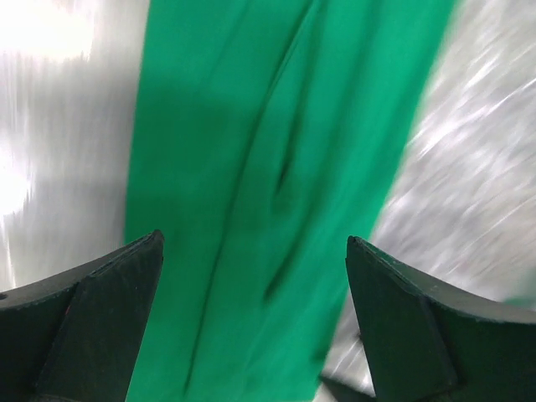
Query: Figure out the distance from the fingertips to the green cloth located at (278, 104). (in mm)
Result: Around 88 millimetres
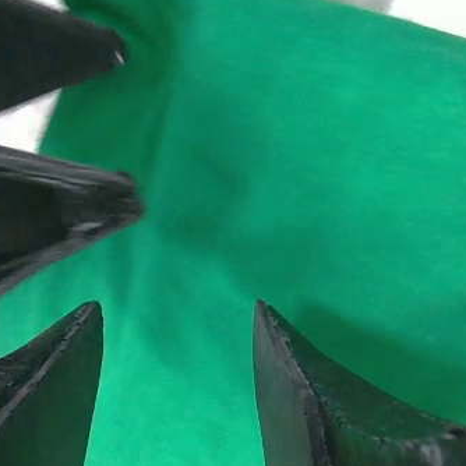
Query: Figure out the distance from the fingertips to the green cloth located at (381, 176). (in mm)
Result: Around 64 millimetres
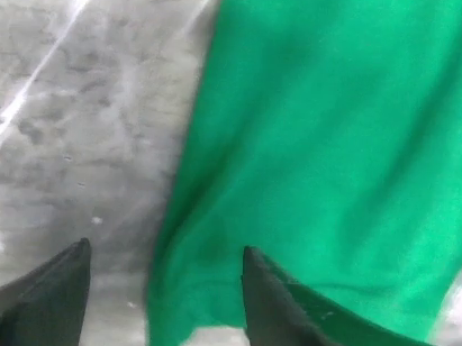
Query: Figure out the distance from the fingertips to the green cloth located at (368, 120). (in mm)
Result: Around 99 millimetres
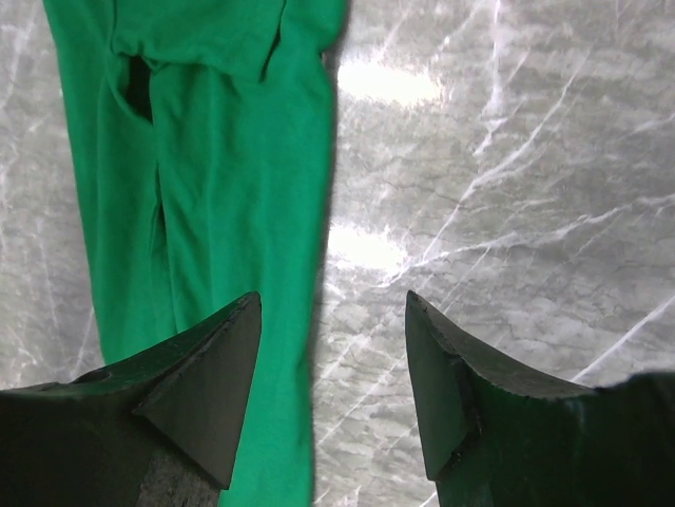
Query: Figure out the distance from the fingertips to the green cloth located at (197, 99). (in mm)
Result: Around 165 millimetres
